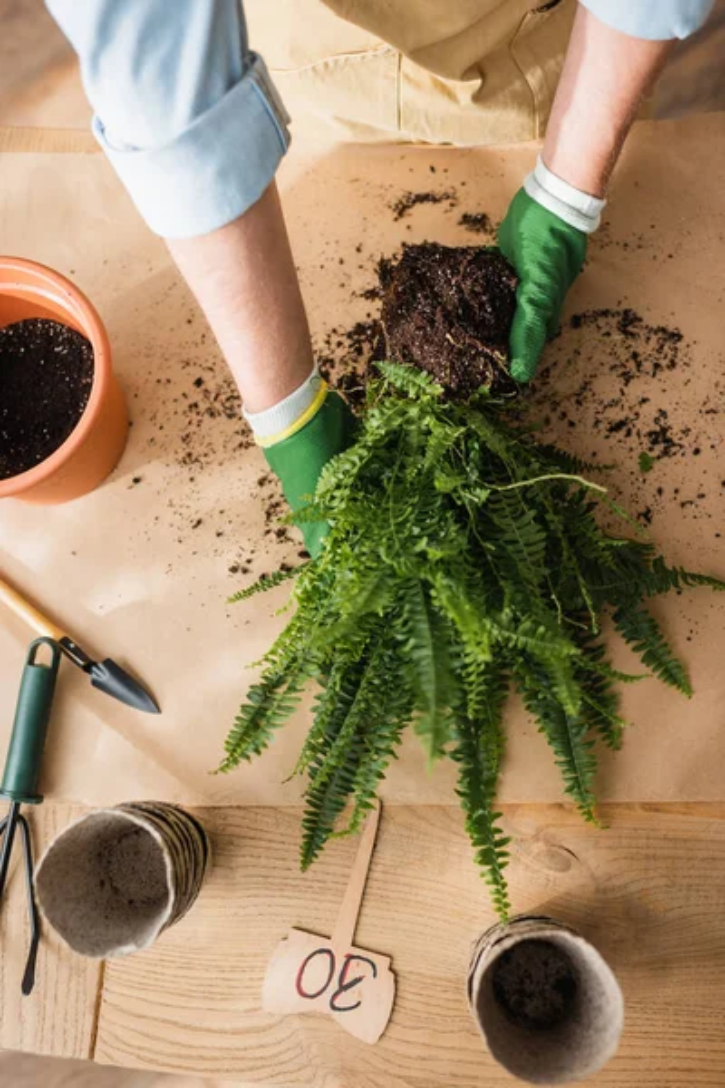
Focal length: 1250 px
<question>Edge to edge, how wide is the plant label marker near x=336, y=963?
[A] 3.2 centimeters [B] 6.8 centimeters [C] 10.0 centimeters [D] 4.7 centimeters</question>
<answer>[C]</answer>
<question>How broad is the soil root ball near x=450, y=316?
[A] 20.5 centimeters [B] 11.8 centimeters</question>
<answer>[B]</answer>
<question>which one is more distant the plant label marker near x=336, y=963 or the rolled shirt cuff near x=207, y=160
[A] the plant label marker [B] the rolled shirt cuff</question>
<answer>[A]</answer>
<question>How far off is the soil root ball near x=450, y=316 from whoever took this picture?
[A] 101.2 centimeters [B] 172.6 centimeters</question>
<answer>[A]</answer>
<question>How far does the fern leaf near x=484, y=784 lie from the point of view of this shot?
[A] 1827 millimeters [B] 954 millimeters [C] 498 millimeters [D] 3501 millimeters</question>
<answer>[B]</answer>
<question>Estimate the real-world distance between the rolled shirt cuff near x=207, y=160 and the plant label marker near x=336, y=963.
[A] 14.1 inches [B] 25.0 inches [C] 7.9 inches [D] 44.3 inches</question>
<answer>[B]</answer>
